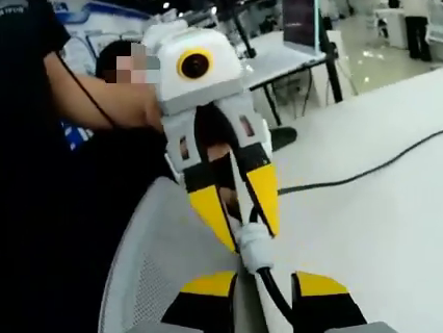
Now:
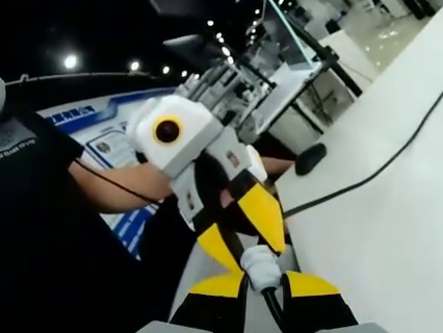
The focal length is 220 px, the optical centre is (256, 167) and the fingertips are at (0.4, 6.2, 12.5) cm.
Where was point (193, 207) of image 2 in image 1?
[188, 157]
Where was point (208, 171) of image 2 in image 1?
[213, 125]
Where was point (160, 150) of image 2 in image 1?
[176, 82]
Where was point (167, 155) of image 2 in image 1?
[179, 90]
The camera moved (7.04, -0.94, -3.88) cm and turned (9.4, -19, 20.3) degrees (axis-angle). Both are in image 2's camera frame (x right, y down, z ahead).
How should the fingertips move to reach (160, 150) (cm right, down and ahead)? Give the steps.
Same point in image 1: (176, 82)
Lens distortion: large, but it has little effect on this depth
Corrected for the turn = (176, 82) rotated by (-9.4, 19, -20.3) degrees = (237, 142)
Shift in x = 237 − 160 = 77 px
Pixels from centre = 237 − 256 = -19 px
Depth = (focal length × move right − pixels from centre × move ahead) ÷ shift = (220 × 7.04 − (-19) × (-3.88)) ÷ 77 = (1548.8 − 73.72) ÷ 77 = 1475.08 ÷ 77 = 19.2 cm
Right of the camera ≈ -9.0 cm
Down from the camera ≈ -1.6 cm
Offset = (right, down, depth) − fingertips = (-9.0, -1.6, 19.2) − (0.4, 6.2, 12.5) = (-9.4, -7.8, 6.7) cm
Between the fingers? no
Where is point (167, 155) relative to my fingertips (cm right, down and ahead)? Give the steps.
Same point in image 1: (179, 90)
Lens distortion: large, but it has little effect on this depth
Corrected for the turn = (179, 90) rotated by (-9.4, 19, -20.3) degrees = (241, 148)
Shift in x = 241 − 167 = 74 px
Pixels from centre = 241 − 256 = -15 px
Depth = (focal length × move right − pixels from centre × move ahead) ÷ shift = (220 × 7.04 − (-15) × (-3.88)) ÷ 74 = (1548.8 − 58.2) ÷ 74 = 1490.6 ÷ 74 = 20.1 cm
Right of the camera ≈ -8.6 cm
Down from the camera ≈ -1.1 cm
Offset = (right, down, depth) − fingertips = (-8.6, -1.1, 20.1) − (0.4, 6.2, 12.5) = (-9.0, -7.3, 7.6) cm
Between the fingers? no
